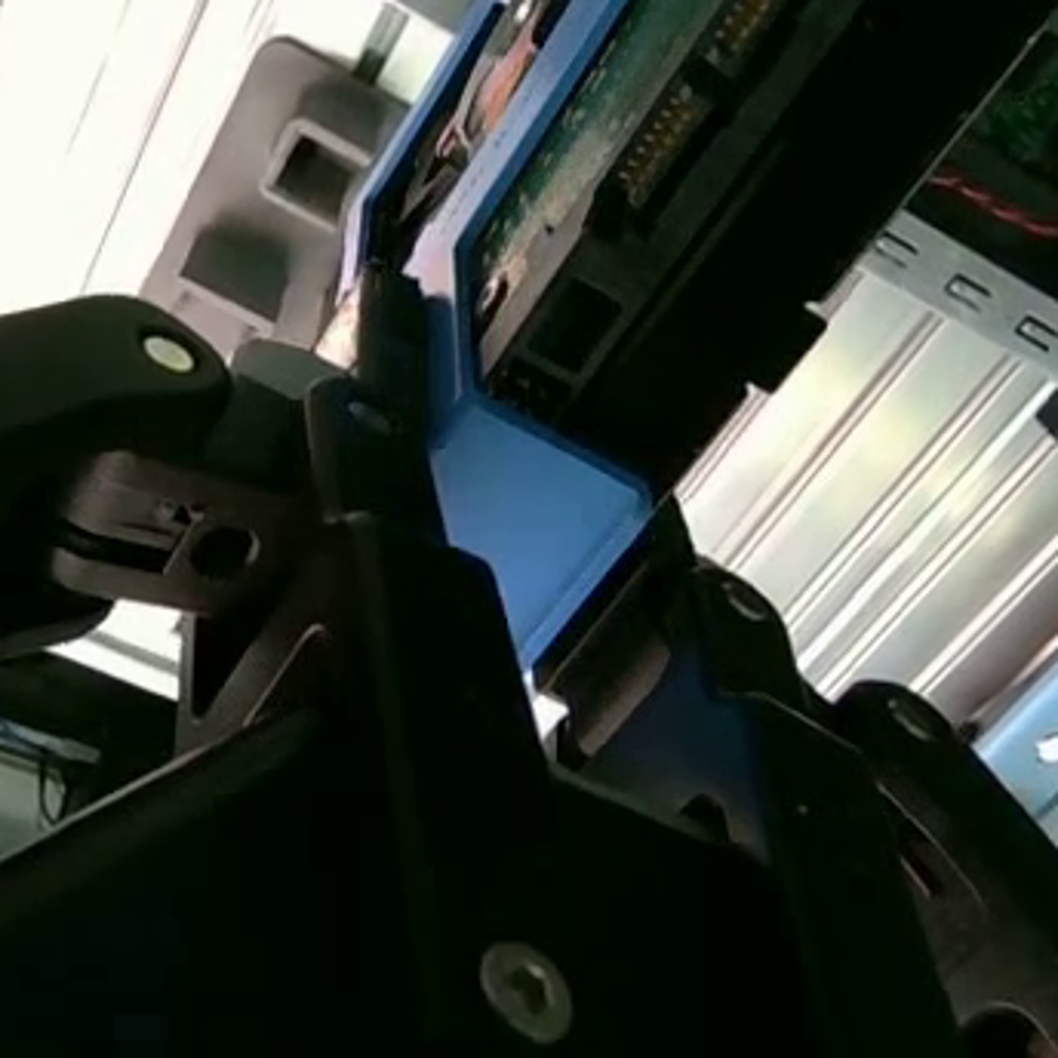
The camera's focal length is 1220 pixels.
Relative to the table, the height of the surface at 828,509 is 0.0 centimeters.
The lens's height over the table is 44.0 centimeters.
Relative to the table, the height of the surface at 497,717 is 37.7 centimeters.
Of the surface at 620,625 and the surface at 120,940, the surface at 120,940 is higher.
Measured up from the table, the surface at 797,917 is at 38.5 centimeters.
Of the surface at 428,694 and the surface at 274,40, the surface at 428,694 is higher.
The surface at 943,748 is 35.0 centimeters above the table.
